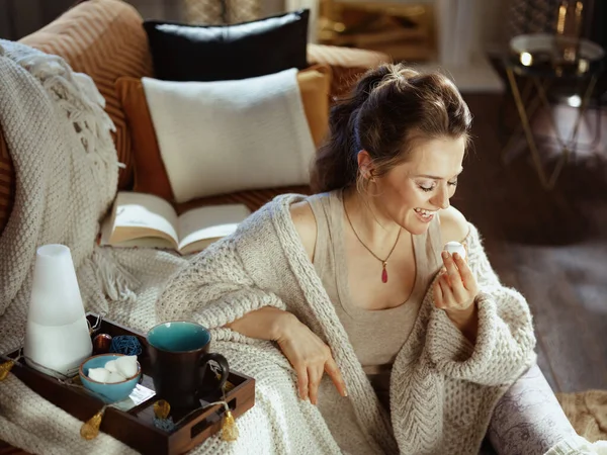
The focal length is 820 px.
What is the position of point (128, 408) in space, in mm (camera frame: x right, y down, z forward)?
(-271, 282, 1275)

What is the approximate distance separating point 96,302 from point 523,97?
3.16 m

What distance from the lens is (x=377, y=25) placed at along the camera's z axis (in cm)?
521

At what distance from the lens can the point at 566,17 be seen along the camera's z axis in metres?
3.81

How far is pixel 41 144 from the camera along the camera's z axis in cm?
186

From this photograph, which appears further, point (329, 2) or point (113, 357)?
point (329, 2)

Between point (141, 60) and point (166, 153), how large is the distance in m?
0.40

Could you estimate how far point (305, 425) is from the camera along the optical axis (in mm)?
1567

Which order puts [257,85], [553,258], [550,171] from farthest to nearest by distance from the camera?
1. [550,171]
2. [553,258]
3. [257,85]

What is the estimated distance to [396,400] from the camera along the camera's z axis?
1653 mm

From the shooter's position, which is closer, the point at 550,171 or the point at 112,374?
the point at 112,374

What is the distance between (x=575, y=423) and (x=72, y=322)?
1.36 metres

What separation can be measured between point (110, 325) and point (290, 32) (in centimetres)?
143

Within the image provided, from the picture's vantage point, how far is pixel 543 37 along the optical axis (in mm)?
3801

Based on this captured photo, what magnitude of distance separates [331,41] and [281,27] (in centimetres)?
258

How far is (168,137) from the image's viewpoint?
2328mm

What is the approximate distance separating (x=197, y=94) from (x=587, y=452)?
1495 mm

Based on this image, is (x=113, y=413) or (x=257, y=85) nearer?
(x=113, y=413)

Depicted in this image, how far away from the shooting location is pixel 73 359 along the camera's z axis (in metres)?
1.35

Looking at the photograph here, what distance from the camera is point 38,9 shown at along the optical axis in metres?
3.65

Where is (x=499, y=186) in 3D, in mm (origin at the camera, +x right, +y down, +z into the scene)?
(886, -185, 3721)

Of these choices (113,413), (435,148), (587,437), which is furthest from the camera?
(587,437)

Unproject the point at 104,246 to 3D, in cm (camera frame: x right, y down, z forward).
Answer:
(-50, 5, 208)
